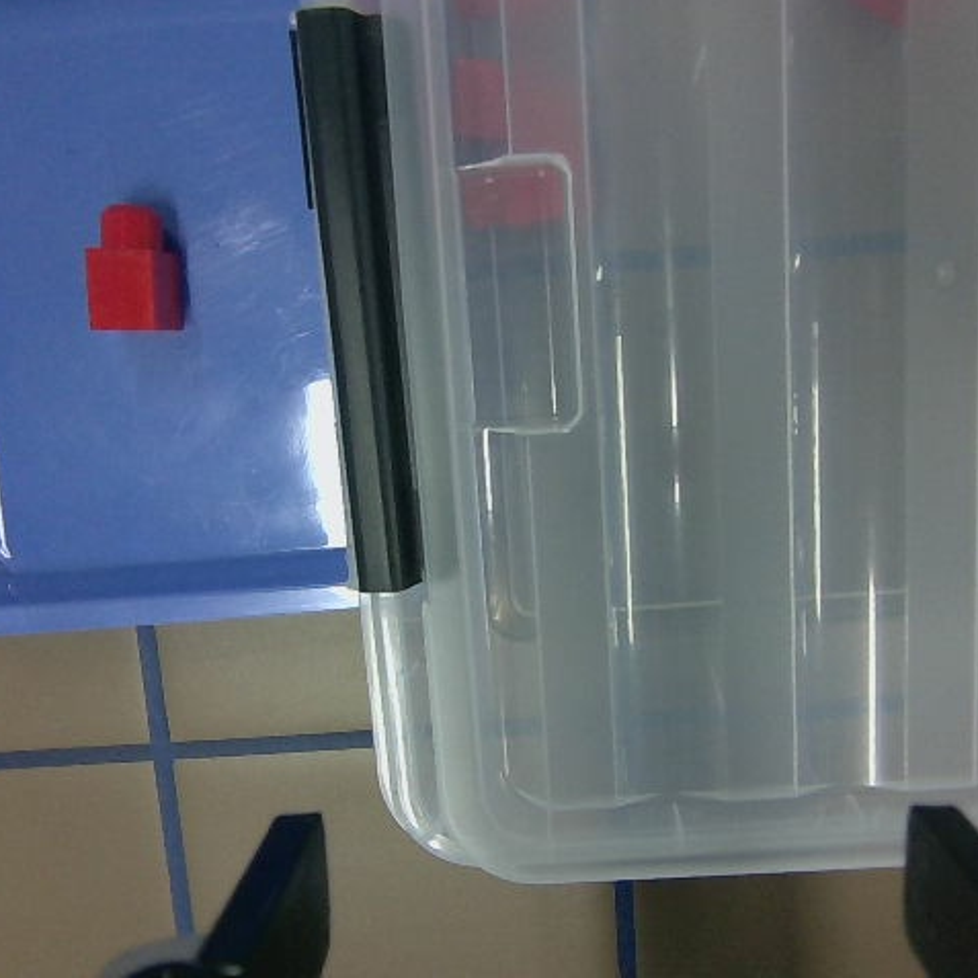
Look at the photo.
Prompt: Which of the red block at (132, 271) or the black handle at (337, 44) would a wiper moving downward from the image's top border reach sooner?
Response: the black handle

Prompt: If tape were laid horizontally from the left edge of the picture, which would it reach using less tape, the red block at (132, 271) or the black handle?
Response: the red block

Prompt: Which edge of the image, left or right, should be trimmed inward to remove the black handle while keeping the red block at (132, 271)?
Response: right

Prompt: Towing the red block at (132, 271) and the black handle away from the lens together, is the red block at (132, 271) the trailing one?
Response: no

